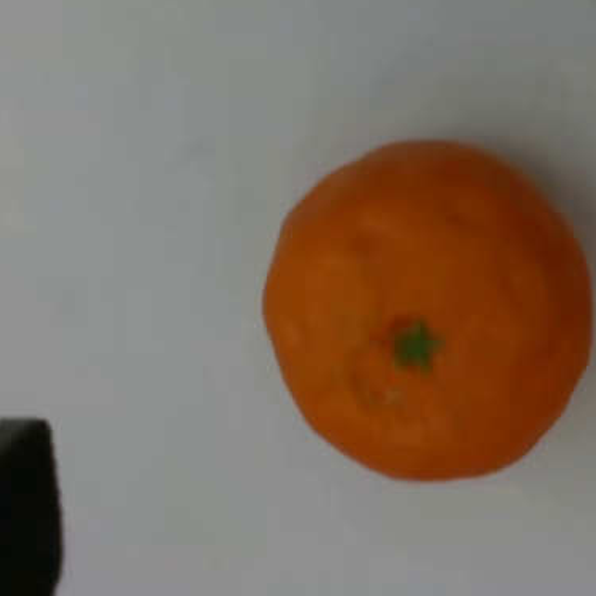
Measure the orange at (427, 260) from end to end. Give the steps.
Real size: about 7.1 cm
Endpoints: (427, 143), (427, 478)
Size in pixels = 478 - 143 = 335 px
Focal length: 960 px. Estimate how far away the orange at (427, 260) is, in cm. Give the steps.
Depth = focal length * real size / size in pixels = 960 * 7.1 / 335 = 20.3 cm
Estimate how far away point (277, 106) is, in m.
0.249
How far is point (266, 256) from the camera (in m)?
0.254
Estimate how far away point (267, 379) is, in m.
0.257
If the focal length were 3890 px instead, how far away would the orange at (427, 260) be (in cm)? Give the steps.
Depth = focal length * real size / size in pixels = 3890 * 7.1 / 335 = 82.4 cm
